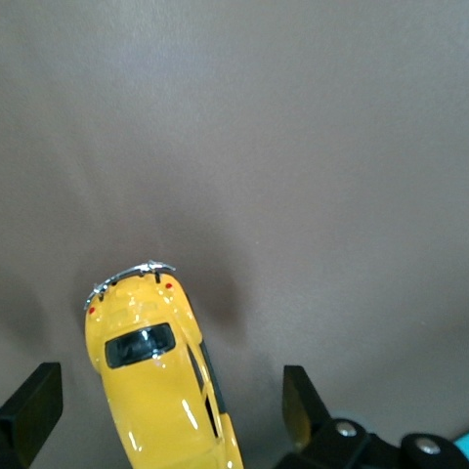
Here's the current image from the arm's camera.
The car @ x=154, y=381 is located 0.02m from the end effector's fingertips.
